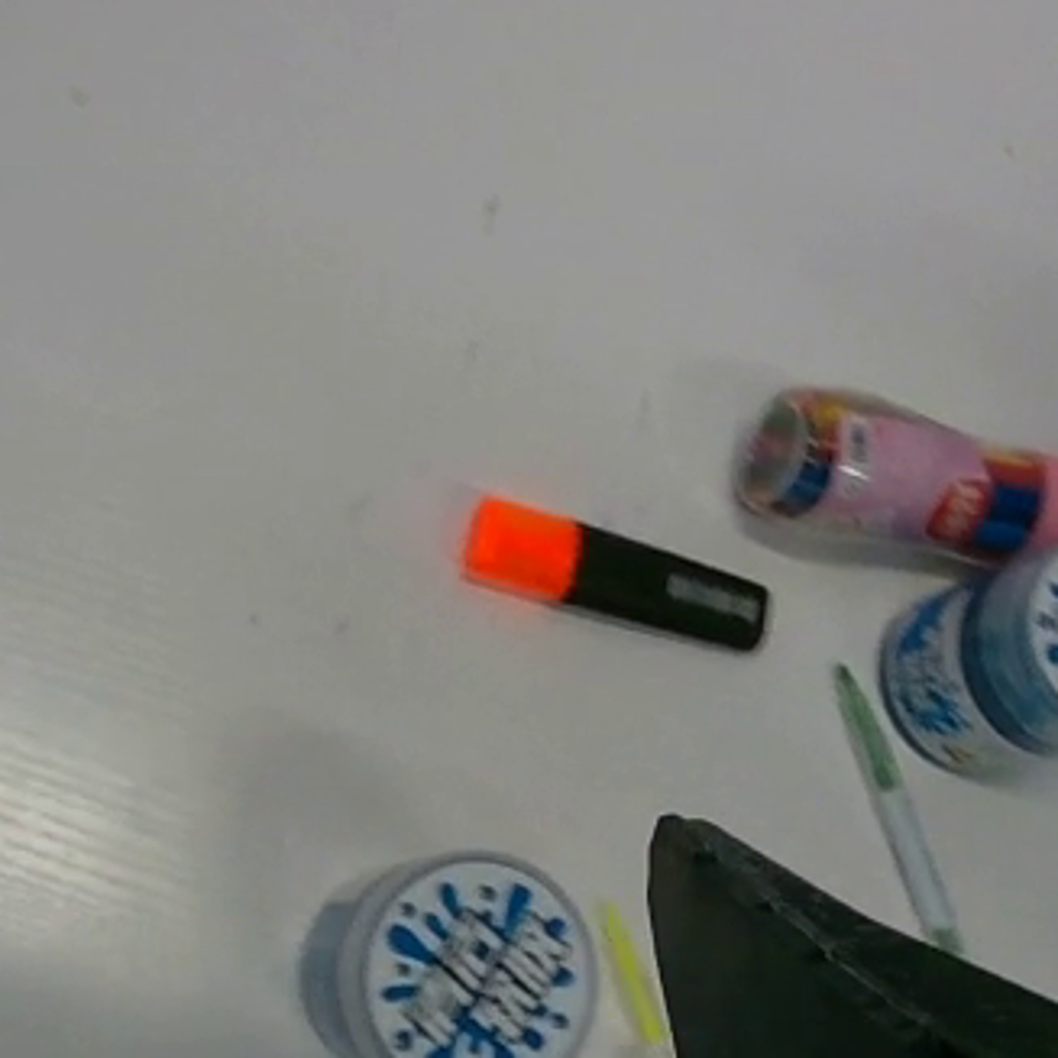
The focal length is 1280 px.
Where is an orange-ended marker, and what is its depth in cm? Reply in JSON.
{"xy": [606, 571], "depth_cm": 40.2}
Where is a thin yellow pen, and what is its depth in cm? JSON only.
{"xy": [635, 994], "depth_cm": 39.4}
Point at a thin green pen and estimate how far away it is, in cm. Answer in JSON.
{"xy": [894, 797], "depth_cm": 42.9}
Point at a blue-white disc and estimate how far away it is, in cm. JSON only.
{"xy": [454, 975], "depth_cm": 31.3}
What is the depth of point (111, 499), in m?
0.384
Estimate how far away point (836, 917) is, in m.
0.108
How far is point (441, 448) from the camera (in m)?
0.413
